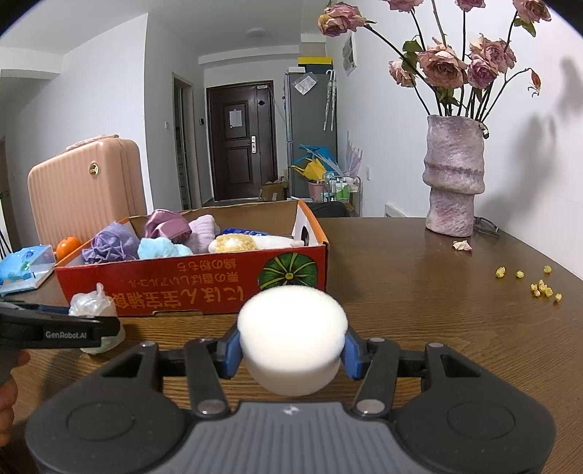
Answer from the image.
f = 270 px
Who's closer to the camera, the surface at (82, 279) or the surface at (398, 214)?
the surface at (82, 279)
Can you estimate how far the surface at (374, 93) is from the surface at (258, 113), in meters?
about 3.30 m
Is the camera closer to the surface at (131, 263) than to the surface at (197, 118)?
yep
